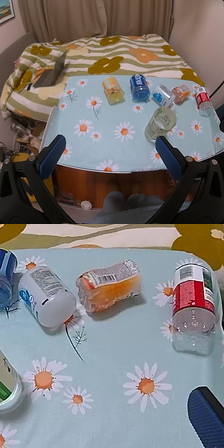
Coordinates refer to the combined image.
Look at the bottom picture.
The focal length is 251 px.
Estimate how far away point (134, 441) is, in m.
0.270
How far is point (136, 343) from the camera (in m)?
0.348
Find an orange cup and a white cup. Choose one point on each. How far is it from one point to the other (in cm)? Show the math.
Orange cup: pixel (108, 284), depth ~ 34.3 cm
White cup: pixel (45, 294), depth ~ 32.9 cm
Gap in the image plane ~ 8.6 cm
Depth gap = 34.3 - 32.9 = 1.4 cm
Total distance = sqrt(gap in the image plane**2 + depth gap**2) = sqrt(8.6**2 + 1.4**2) = 8.7 cm
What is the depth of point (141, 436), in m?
0.273
